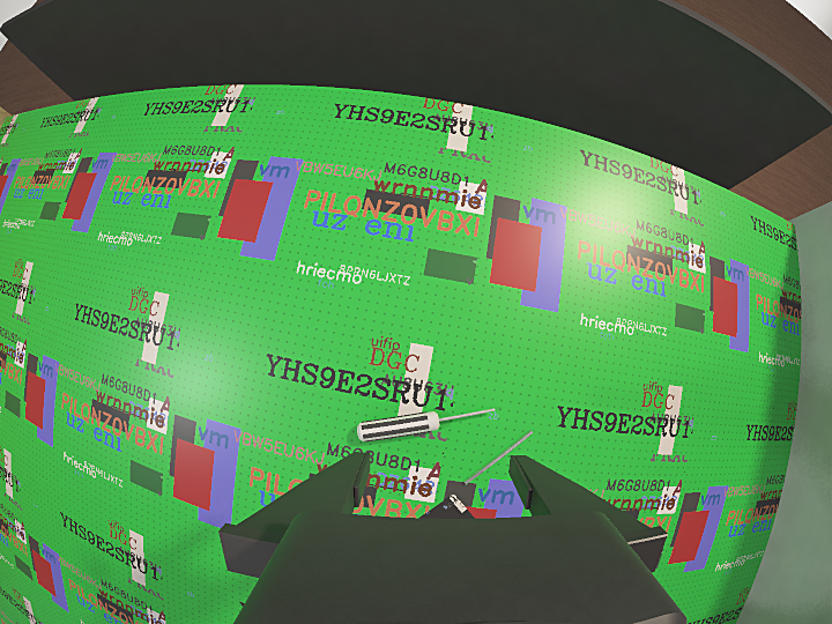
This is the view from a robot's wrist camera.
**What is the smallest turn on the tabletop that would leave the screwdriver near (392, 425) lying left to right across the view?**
9°

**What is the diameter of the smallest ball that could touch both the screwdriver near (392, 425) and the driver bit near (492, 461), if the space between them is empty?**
0.041 meters

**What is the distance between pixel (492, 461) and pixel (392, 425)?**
0.106 meters

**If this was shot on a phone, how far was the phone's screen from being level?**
8°

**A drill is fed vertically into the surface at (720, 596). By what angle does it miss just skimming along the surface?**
90°

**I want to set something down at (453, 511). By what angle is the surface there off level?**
0°

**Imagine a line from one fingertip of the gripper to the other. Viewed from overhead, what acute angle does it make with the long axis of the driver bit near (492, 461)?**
38°

